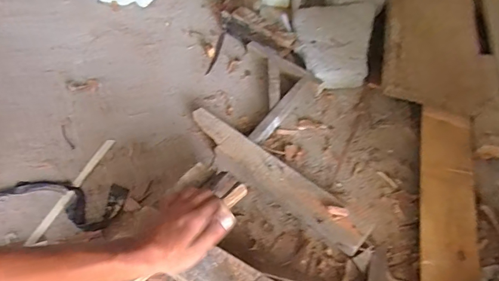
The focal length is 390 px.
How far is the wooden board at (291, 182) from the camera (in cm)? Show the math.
Endpoints: (193, 121), (364, 244)
Physical span ≈ 38.8 cm
Apparent span = sqrt((364 - 193)^2 + (244 - 121)^2) = 211 px
Depth = focal length * physical span / apparent span = 390 * 38.8 / 211 = 71.7 cm
